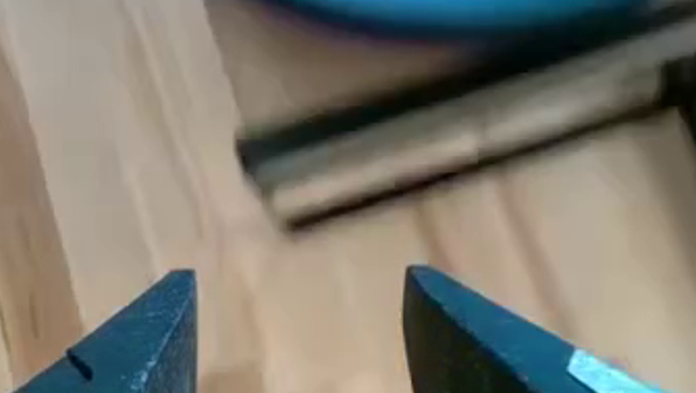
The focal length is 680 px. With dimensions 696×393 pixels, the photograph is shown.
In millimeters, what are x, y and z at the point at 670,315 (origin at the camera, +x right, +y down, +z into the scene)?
(152, 57, 352)

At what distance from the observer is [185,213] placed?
0.347 metres

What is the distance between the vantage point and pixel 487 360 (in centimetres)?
8.0

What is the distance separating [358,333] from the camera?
34.3cm

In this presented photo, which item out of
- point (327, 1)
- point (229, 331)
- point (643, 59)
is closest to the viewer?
point (327, 1)

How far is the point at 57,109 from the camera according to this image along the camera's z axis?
0.351 m

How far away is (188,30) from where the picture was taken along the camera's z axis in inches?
14.19

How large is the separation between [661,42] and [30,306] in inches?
12.00

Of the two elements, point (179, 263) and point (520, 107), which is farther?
point (179, 263)

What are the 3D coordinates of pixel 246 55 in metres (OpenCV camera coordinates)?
(-0.032, -0.044, 0.206)

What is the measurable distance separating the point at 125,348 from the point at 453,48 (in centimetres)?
12.2

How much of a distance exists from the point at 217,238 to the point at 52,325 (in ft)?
0.322

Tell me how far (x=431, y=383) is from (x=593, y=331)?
0.277 metres

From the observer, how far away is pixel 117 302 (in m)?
0.339

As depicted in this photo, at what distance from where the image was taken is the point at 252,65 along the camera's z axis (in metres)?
0.206

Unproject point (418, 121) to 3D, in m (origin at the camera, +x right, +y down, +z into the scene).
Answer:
(0.017, -0.019, 0.176)

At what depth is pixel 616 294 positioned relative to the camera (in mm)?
352

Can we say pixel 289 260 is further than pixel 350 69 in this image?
Yes

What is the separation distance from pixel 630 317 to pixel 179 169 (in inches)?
9.25

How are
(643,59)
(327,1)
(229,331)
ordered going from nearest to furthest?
(327,1)
(643,59)
(229,331)

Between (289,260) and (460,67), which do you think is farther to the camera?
(289,260)

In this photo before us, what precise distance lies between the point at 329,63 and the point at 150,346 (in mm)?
139

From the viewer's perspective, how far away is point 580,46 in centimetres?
17.9
